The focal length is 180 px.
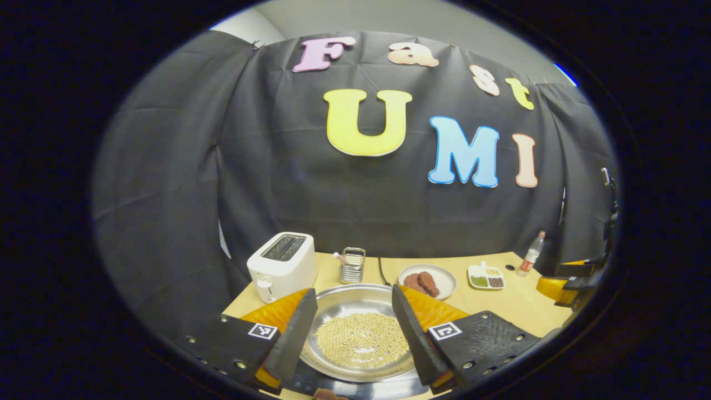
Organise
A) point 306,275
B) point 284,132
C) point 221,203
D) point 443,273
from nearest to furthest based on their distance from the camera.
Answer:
1. point 306,275
2. point 443,273
3. point 284,132
4. point 221,203

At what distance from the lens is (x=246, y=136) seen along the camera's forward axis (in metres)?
0.69

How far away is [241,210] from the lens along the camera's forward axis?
79.1cm

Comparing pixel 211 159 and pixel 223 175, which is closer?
pixel 211 159

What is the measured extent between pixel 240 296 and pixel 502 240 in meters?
1.31

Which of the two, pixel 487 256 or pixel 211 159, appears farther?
pixel 487 256

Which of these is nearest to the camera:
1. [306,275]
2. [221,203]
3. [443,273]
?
[306,275]

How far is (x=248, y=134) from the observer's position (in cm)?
69.0

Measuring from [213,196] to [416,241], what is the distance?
102.1 cm

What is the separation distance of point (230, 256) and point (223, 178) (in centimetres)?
52.8

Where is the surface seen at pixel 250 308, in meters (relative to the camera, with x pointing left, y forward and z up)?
(0.328, 0.393, -0.377)

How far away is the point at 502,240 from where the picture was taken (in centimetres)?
75.5

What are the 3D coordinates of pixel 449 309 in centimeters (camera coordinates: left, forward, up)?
(-6.5, 8.8, -8.3)

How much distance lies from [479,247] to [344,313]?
814 mm

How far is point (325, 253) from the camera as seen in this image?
808 mm

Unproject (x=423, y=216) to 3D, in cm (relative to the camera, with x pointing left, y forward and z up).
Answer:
(-31.0, 75.4, -6.9)

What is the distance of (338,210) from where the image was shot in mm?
769

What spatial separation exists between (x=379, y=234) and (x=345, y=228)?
0.16 m

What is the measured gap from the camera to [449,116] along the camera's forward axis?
62.1cm

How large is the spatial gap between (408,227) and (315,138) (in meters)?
0.60

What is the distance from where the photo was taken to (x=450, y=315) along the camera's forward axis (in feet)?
0.26

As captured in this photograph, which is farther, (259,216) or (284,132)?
(259,216)

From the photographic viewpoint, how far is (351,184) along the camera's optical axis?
2.407 ft
